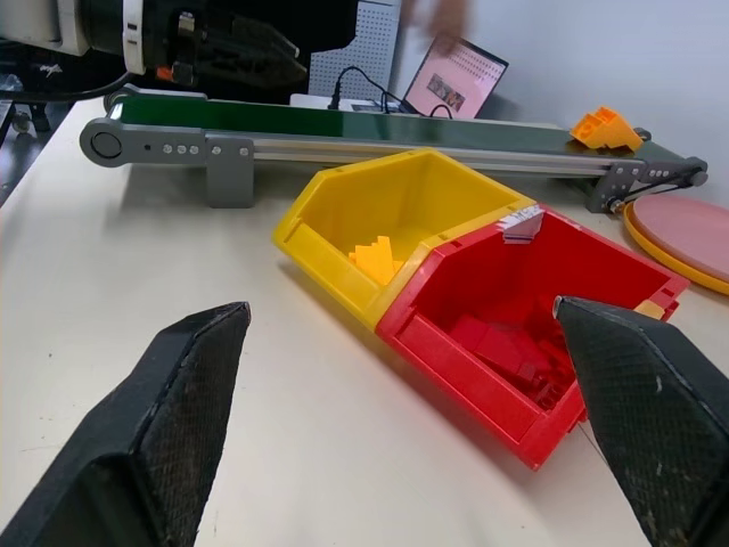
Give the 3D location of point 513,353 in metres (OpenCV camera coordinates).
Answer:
(0.092, 0.048, 0.268)

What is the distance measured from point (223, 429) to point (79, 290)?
0.277 m

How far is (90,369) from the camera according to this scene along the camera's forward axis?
0.256m

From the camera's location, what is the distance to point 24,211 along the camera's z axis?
1.211 feet

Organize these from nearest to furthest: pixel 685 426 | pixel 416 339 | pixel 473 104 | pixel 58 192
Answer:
pixel 685 426 → pixel 416 339 → pixel 58 192 → pixel 473 104

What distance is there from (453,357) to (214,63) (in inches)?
9.12

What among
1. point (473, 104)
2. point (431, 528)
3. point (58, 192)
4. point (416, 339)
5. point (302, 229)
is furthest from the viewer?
point (473, 104)

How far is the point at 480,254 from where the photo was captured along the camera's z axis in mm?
297

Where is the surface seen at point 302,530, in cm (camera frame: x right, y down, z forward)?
(-2.6, 11.8, 20.5)

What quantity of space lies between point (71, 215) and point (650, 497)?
426mm

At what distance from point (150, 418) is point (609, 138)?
2.085ft

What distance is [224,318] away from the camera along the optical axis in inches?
3.49

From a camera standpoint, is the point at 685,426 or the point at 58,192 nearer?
the point at 685,426

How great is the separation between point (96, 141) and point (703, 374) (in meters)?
0.411

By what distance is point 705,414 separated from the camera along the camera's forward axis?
2.38 inches

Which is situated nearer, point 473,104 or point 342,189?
point 342,189

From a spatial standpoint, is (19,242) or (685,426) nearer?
(685,426)

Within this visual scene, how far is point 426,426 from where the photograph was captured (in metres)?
0.258

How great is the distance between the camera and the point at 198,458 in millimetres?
73

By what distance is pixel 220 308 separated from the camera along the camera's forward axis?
94mm

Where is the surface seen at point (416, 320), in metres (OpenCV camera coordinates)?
(0.034, 0.028, 0.264)

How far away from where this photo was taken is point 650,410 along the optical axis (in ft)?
0.233

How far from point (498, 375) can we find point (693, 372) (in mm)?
175
